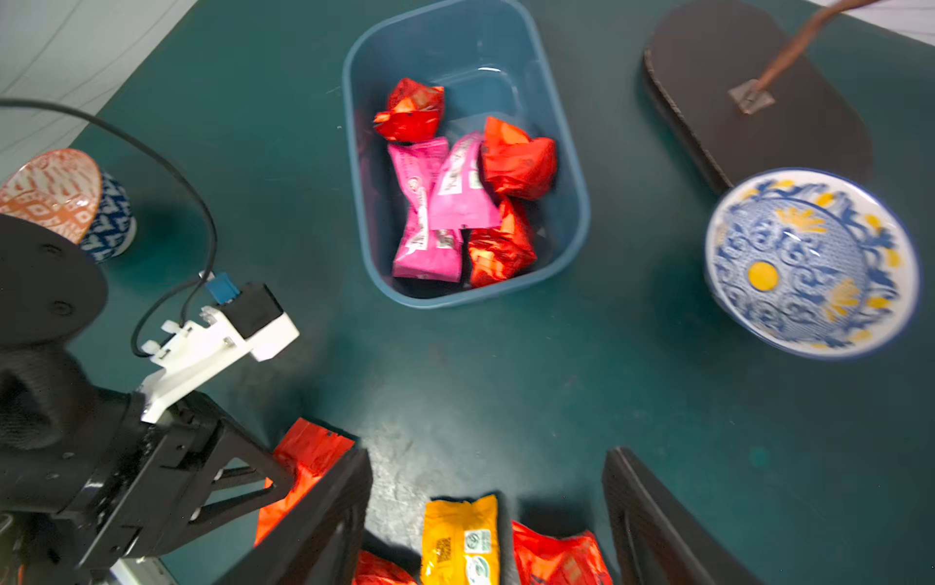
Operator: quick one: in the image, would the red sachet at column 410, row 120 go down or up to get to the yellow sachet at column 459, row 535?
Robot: Down
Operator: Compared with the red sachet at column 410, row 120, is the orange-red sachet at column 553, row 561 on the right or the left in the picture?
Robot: Right
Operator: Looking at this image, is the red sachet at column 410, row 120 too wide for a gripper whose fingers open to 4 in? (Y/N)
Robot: N
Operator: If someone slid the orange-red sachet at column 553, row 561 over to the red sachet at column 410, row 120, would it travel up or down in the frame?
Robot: Up
